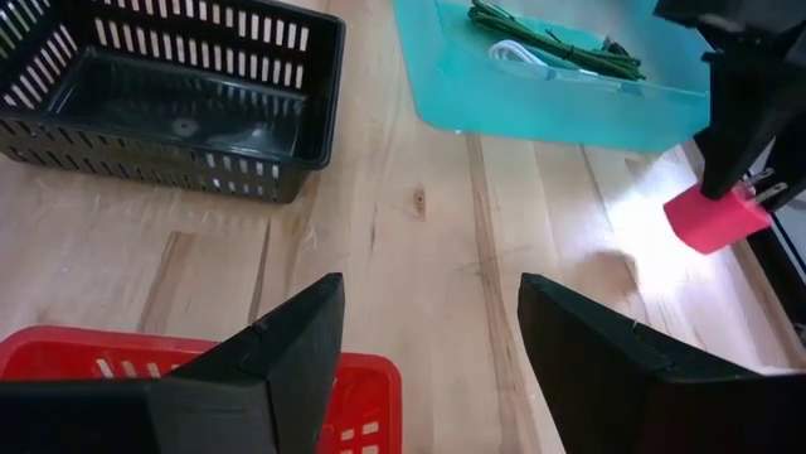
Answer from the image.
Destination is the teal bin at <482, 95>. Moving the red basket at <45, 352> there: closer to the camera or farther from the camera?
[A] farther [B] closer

[A]

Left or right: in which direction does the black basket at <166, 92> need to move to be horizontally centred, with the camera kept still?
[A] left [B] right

[B]

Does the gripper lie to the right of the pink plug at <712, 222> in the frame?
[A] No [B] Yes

[A]

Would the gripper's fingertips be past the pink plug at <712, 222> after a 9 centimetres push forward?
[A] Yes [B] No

[B]

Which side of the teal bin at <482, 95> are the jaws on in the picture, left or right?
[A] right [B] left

[B]

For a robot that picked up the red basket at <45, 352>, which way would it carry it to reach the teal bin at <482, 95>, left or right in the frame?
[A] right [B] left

[A]

